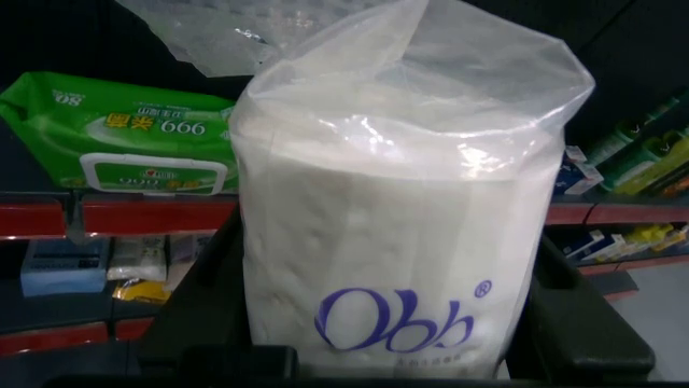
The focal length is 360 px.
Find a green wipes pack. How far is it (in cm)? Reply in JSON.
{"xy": [121, 138], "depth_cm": 28.3}
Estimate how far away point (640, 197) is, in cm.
81.8
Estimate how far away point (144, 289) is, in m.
0.690
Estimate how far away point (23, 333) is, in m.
0.604
